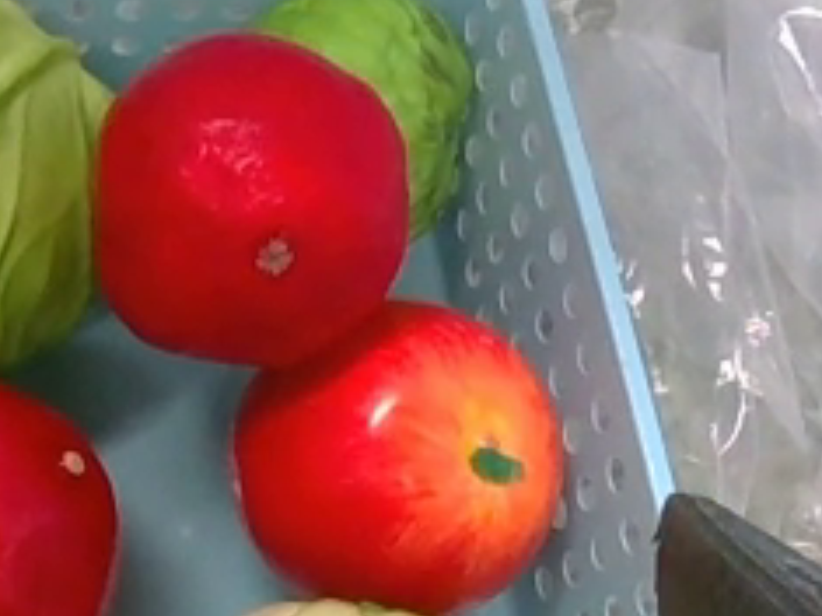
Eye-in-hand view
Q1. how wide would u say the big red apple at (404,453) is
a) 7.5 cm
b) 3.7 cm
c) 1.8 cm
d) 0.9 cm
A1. a) 7.5 cm

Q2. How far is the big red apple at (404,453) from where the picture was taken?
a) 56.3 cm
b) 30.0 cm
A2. b) 30.0 cm

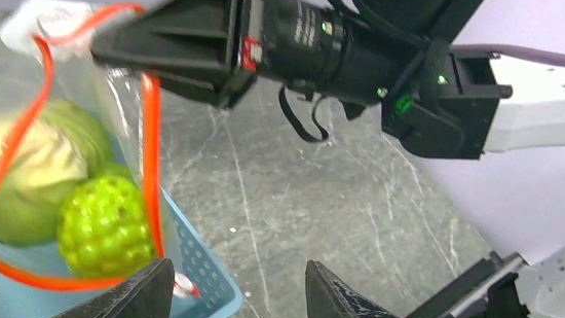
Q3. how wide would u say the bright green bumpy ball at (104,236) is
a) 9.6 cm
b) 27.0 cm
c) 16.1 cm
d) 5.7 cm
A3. d) 5.7 cm

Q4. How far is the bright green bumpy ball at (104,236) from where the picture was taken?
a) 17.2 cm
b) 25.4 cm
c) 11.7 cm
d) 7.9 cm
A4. b) 25.4 cm

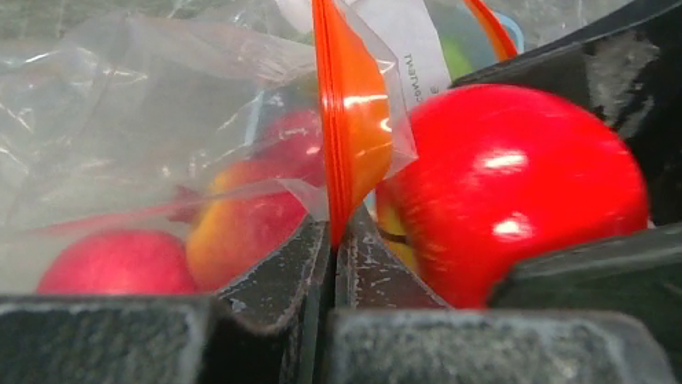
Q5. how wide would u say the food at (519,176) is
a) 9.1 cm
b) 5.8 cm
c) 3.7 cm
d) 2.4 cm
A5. b) 5.8 cm

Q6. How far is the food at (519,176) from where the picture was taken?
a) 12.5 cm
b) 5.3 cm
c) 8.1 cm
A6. a) 12.5 cm

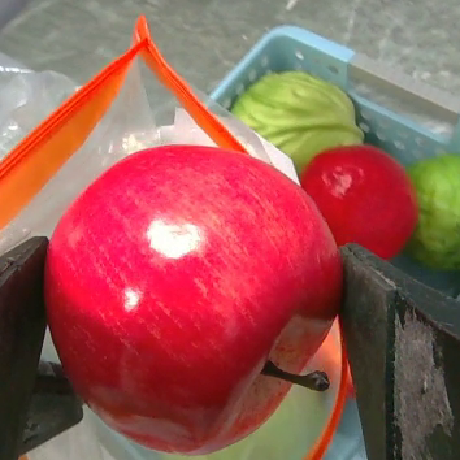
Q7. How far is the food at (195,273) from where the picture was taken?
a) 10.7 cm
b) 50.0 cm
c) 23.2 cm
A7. a) 10.7 cm

